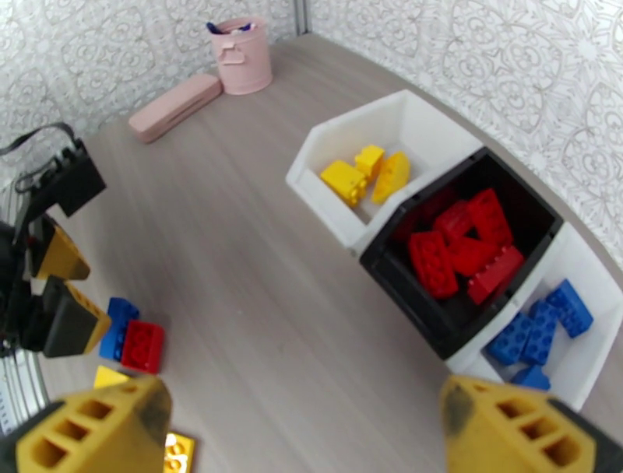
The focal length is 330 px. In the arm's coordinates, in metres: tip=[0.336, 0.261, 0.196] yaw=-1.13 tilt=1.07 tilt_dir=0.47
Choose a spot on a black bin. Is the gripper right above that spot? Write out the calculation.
Black bin: at (405, 281)
Spot straight below the gripper: (324, 419)
Offset right in the image ≈ 0.072 m
Offset up in the image ≈ 0.108 m
Image right, in the arm's axes = (cos(yaw), sin(yaw)) = (cos(-1.13), sin(-1.13)) = (0.427, -0.904)
Image up, in the arm's axes = (-sin(yaw), cos(yaw)) = (0.904, 0.427)
Move = offset right × image right + offset up × image up = 0.072 × (0.427, -0.904) + 0.108 × (0.904, 0.427) = (0.128, -0.019) m
Target = tip + move = (0.336, 0.261) + (0.128, -0.019) = (0.464, 0.242) m
Length of the move = √(0.128² + (-0.019)²) = 0.129 m
Lined up (within 0.02 m)? 0.129 ≥ 0.02, so no
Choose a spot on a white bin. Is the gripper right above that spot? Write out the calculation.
White bin: at (576, 257)
Spot straight below the gripper: (324, 419)
Offset right in the image ≈ 0.263 m
Offset up in the image ≈ 0.105 m
Image right, in the arm's axes = (cos(yaw), sin(yaw)) = (cos(-1.13), sin(-1.13)) = (0.427, -0.904)
Image up, in the arm's axes = (-sin(yaw), cos(yaw)) = (0.904, 0.427)
Move = offset right × image right + offset up × image up = 0.263 × (0.427, -0.904) + 0.105 × (0.904, 0.427) = (0.207, -0.193) m
Target = tip + move = (0.336, 0.261) + (0.207, -0.193) = (0.543, 0.068) m
Length of the move = √(0.207² + (-0.193)²) = 0.283 m
Lined up (within 0.02 m)? 0.283 ≥ 0.02, so no
